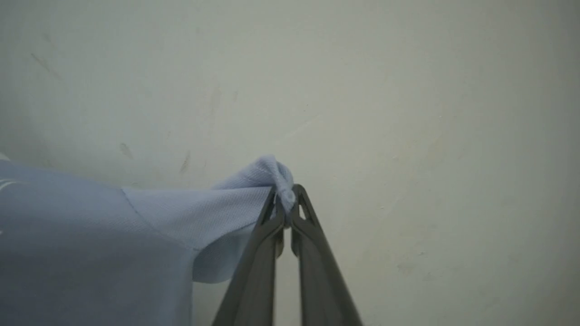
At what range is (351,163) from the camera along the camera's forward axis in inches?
8.67

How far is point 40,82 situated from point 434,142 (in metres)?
0.378

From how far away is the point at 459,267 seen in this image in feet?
0.892

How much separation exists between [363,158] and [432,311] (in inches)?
10.46

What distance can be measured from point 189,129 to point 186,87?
0.038 meters

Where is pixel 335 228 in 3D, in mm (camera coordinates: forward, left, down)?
(251, -53, 76)

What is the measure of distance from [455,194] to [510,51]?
15.7cm

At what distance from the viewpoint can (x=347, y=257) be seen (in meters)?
0.268

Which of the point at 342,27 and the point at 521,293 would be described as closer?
the point at 342,27

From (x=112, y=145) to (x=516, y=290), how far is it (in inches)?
20.95

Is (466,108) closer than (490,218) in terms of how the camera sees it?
Yes

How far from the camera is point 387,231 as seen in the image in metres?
0.251

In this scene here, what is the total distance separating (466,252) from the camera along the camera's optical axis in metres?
0.262

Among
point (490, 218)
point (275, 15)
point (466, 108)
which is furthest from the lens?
point (490, 218)

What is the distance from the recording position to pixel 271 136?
8.34 inches

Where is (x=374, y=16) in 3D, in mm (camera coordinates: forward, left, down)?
(187, -73, -124)

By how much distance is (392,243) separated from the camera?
0.849 feet

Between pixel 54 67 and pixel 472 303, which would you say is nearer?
pixel 54 67

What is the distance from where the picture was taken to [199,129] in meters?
0.210

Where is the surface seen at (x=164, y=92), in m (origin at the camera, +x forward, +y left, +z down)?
(0.198, 0.111, -0.062)

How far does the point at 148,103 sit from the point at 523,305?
1.803 ft

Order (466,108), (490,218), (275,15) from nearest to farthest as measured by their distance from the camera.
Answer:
(275,15), (466,108), (490,218)

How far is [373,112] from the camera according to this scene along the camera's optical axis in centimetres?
20.1
